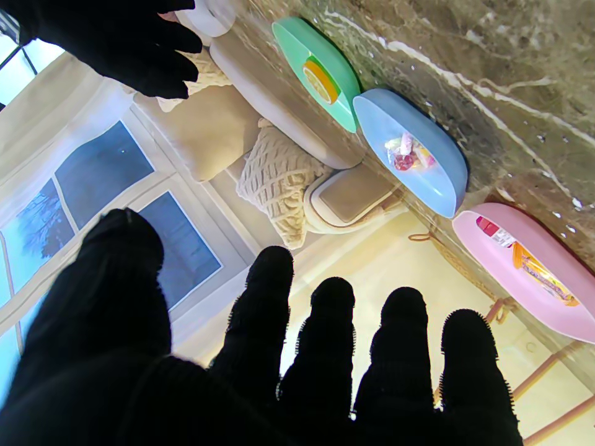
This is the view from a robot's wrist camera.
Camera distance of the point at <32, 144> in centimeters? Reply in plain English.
The distance between the camera and the point at <32, 144> comes out to 78.4 cm.

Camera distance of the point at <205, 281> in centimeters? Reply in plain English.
The distance between the camera and the point at <205, 281> comes out to 60.7 cm.

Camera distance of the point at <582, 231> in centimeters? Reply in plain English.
The distance between the camera and the point at <582, 231> comes out to 20.5 cm.

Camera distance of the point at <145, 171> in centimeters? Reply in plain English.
The distance between the camera and the point at <145, 171> comes out to 70.4 cm.

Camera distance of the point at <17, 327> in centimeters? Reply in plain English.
The distance between the camera and the point at <17, 327> comes out to 64.7 cm.

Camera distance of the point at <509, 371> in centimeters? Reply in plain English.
The distance between the camera and the point at <509, 371> comes out to 51.8 cm.

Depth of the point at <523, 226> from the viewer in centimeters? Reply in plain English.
The point at <523, 226> sits 24.1 cm from the camera.

